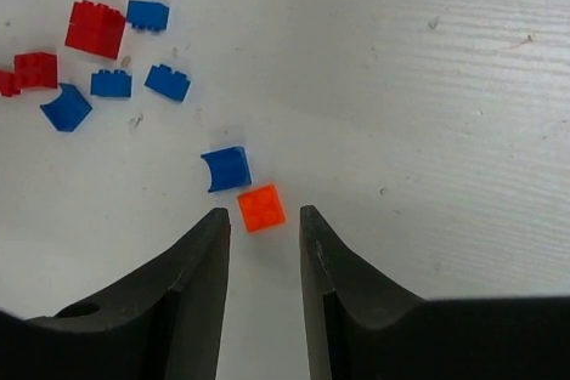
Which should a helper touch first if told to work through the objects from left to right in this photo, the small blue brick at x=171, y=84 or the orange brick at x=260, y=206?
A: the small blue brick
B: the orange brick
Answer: A: the small blue brick
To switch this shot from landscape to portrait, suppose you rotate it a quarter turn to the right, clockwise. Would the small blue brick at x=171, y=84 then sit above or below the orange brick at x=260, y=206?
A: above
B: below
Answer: A: above
